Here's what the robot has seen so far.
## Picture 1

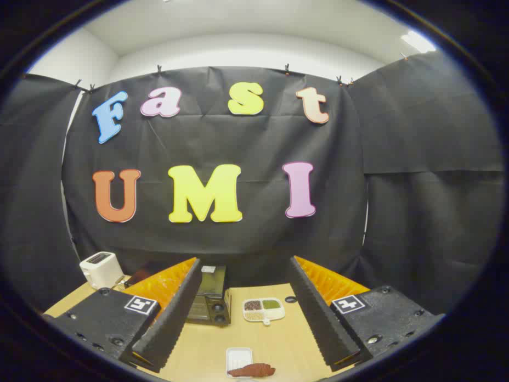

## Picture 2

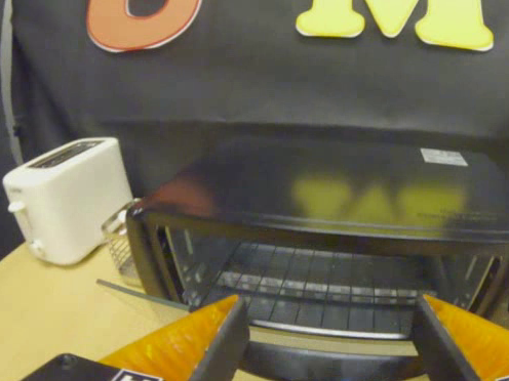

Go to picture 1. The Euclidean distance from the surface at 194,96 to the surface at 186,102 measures 5.7 cm.
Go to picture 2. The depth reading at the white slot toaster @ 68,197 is 43.4 cm.
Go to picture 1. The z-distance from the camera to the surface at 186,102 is 79.5 cm.
